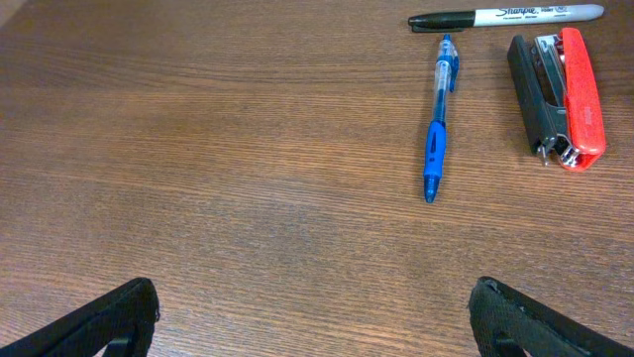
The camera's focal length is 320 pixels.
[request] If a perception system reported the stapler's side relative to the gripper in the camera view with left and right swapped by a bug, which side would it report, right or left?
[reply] left
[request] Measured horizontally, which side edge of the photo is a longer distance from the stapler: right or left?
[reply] left
